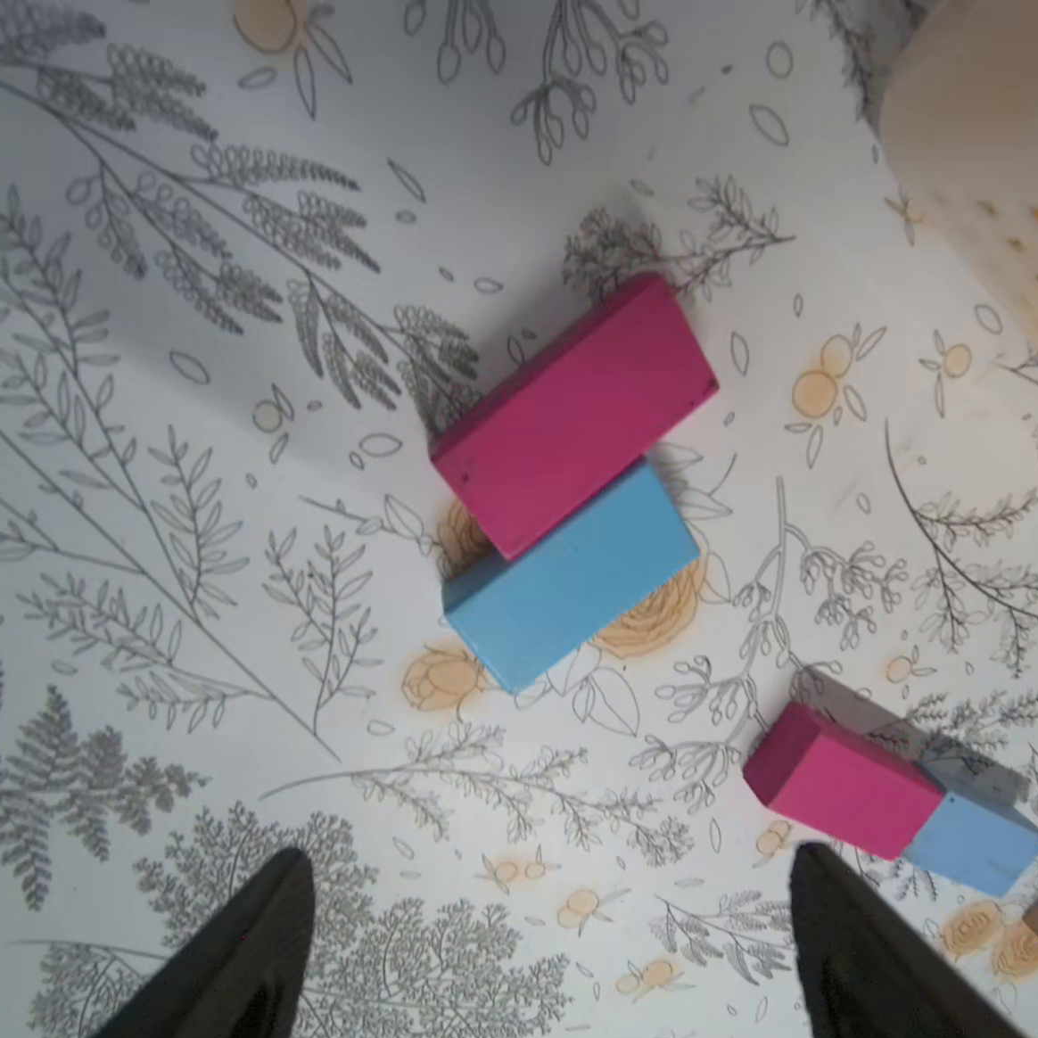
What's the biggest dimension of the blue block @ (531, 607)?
about 5.7 centimeters
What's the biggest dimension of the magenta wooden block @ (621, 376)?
about 5.9 centimeters
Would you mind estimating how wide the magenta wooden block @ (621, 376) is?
about 3.1 centimeters
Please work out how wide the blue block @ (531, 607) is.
about 2.6 centimeters
